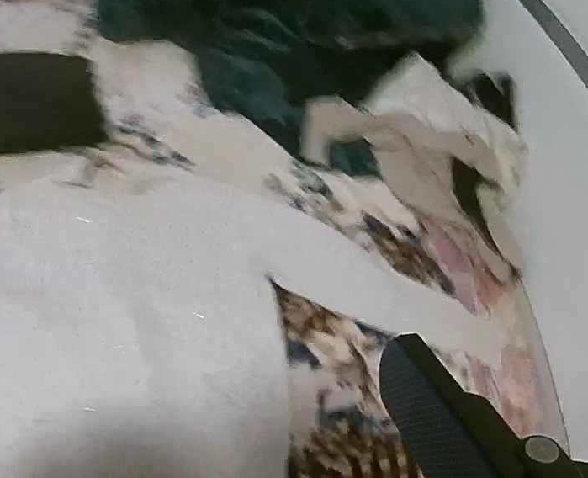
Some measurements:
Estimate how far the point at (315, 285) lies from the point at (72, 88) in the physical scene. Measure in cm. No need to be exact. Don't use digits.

Fifty-six centimetres.

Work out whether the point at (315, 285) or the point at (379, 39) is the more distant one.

The point at (379, 39).

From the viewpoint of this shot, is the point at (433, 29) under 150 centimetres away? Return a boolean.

True

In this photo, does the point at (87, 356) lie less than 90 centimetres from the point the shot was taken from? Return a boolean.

True

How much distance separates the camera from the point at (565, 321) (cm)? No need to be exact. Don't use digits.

Seventy-eight centimetres.

